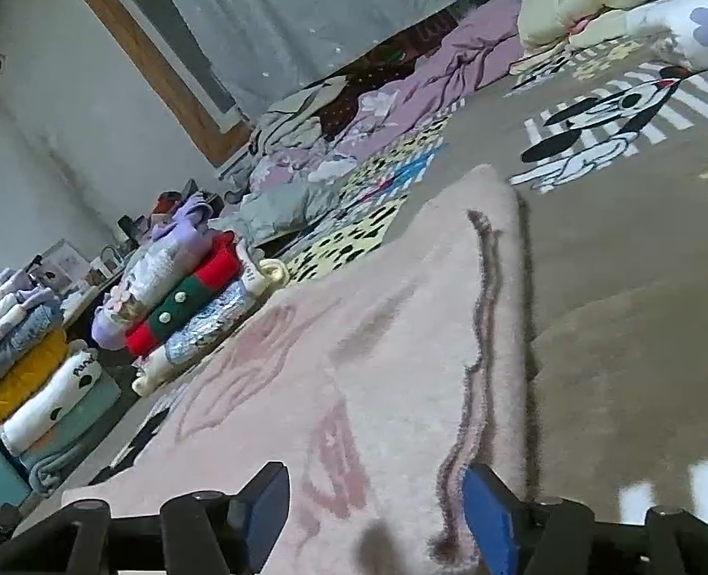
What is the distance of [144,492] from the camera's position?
377 mm

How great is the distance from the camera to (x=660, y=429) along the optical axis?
0.147m

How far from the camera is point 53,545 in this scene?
69 millimetres

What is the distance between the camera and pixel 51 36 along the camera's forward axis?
6.589 feet

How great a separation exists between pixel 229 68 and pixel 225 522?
200.0cm

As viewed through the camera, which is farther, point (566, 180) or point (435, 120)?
point (435, 120)

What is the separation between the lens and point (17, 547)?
0.211 feet

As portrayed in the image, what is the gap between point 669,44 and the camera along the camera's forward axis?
41.5cm

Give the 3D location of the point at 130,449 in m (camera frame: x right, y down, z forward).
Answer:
(-0.240, 0.167, 0.524)

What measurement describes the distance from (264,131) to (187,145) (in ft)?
1.861

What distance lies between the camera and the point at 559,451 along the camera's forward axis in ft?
0.561

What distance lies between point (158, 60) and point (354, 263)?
6.269 feet

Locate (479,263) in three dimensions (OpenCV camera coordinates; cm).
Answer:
(6.2, -1.2, 26.6)

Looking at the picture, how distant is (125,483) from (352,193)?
741 mm

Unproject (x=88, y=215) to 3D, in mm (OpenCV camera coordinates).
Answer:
(-1273, -370, 2385)

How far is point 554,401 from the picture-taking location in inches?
7.61

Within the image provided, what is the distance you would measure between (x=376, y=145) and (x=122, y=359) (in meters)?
0.892

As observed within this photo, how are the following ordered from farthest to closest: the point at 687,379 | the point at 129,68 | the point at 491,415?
the point at 129,68 → the point at 491,415 → the point at 687,379

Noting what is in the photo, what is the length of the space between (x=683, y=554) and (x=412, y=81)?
4.844 feet

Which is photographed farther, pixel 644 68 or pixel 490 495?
pixel 644 68

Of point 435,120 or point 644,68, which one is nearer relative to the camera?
point 644,68

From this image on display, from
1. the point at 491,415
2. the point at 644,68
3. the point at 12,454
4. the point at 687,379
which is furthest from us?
the point at 12,454

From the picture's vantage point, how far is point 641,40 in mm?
481
